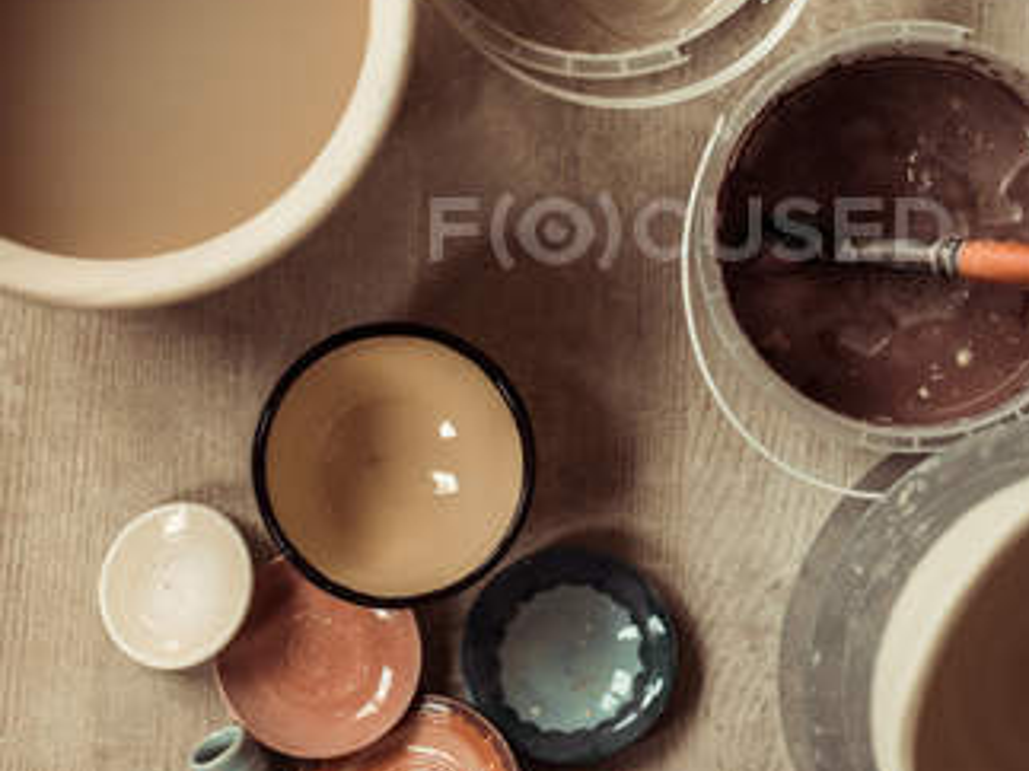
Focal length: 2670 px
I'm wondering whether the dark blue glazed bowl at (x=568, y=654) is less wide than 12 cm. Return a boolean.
true

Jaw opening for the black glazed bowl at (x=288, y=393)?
8.5 cm

